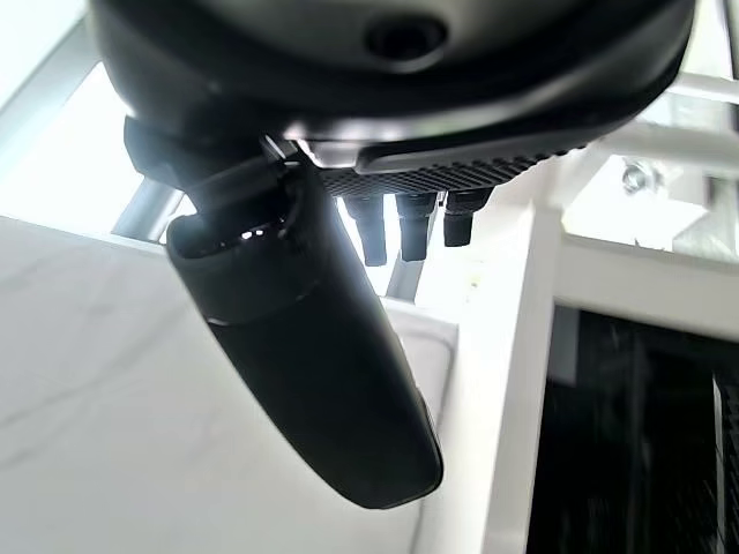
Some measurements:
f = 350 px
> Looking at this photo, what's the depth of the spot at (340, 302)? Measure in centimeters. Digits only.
6.3
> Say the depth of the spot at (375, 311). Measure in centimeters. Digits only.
6.9
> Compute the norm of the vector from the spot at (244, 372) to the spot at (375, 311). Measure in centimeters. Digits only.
2.8
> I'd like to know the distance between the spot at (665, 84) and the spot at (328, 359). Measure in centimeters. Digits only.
6.9
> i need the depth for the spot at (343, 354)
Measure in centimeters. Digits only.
6.6
